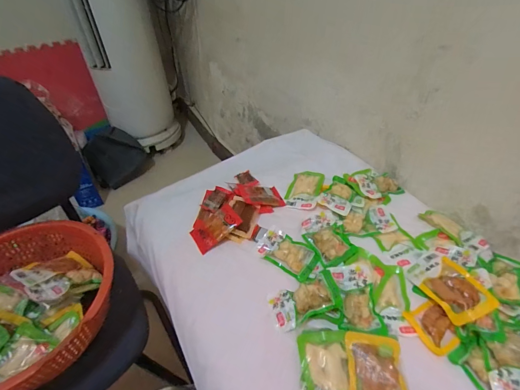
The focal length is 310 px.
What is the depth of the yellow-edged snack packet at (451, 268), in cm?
55.5
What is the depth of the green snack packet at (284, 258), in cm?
63.3
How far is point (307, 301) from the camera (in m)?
0.530
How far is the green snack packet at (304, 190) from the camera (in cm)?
78.8
